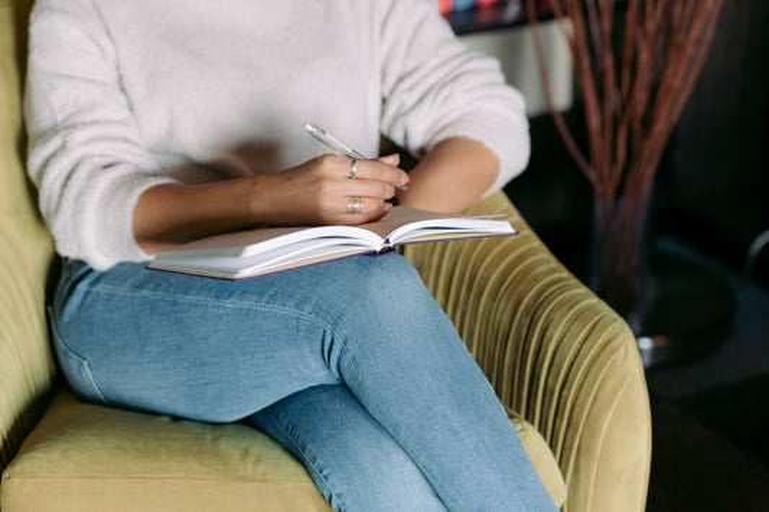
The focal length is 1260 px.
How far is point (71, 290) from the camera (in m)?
1.19
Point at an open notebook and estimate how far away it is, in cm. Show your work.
Location: (321, 244)
Edges: (147, 267), (505, 221)
Size in pixels = √((505 − 147)² + (267 − 221)²) = 361 px
True size ≈ 28.8 cm
Distance from the camera = focal length × true size ÷ size in pixels = 1260 × 28.8 ÷ 361 = 100.5 cm
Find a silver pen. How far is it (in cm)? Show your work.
Location: (338, 146)
Edges: (305, 124), (407, 189)
Size in pixels = √((407 − 305)² + (189 − 124)²) = 121 px
True size ≈ 10.6 cm
Distance from the camera = focal length × true size ÷ size in pixels = 1260 × 10.6 ÷ 121 = 110.4 cm
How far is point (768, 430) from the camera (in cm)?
154.5
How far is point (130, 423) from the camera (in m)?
1.11
